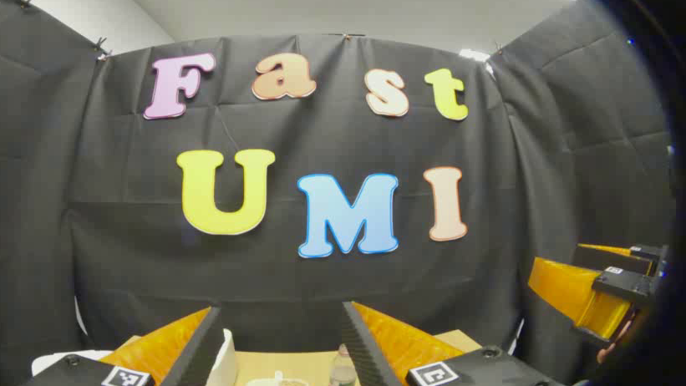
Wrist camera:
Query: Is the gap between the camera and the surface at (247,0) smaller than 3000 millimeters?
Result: Yes.
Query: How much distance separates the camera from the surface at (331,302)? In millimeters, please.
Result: 920 millimeters or so.
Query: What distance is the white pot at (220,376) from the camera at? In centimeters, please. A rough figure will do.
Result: Depth: 44 centimeters.
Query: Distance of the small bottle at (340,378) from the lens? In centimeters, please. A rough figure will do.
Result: The small bottle at (340,378) sits about 47 centimeters away.
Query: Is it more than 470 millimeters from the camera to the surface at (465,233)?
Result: Yes.
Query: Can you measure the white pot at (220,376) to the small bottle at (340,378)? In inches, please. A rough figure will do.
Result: ~11 inches
